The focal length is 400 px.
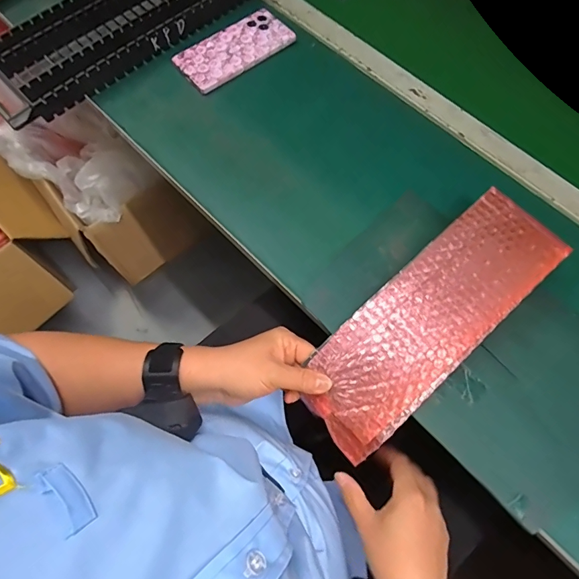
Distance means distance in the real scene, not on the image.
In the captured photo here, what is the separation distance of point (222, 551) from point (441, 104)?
53.9 centimetres

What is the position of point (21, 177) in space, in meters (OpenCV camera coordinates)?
(-0.621, -0.264, 0.943)

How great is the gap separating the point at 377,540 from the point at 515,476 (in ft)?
0.46

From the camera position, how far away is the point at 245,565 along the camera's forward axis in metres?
0.21

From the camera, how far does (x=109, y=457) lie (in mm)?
220

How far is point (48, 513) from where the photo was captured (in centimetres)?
19.0

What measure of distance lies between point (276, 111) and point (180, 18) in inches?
7.49

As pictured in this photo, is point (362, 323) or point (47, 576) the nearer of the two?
point (47, 576)

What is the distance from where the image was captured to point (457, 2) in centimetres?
68.0

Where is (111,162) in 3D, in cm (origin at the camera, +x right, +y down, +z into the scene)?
(-37.2, -27.1, 84.3)

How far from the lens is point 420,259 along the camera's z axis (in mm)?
413

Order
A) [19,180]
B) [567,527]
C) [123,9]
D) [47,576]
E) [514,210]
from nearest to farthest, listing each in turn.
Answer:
[47,576], [567,527], [514,210], [123,9], [19,180]

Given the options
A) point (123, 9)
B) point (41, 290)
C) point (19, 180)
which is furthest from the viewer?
point (41, 290)

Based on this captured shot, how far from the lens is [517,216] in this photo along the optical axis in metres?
0.41

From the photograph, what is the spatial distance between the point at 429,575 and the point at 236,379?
0.24m

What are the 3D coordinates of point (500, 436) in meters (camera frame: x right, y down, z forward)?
(0.204, 0.140, 0.383)

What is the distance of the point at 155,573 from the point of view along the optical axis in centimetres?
19.4

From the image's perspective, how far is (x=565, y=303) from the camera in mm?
421

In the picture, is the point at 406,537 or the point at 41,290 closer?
the point at 406,537

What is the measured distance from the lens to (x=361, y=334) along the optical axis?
1.309 ft

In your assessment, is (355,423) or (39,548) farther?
(355,423)

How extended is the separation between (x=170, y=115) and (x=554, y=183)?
49.1 centimetres

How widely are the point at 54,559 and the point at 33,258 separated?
1039mm
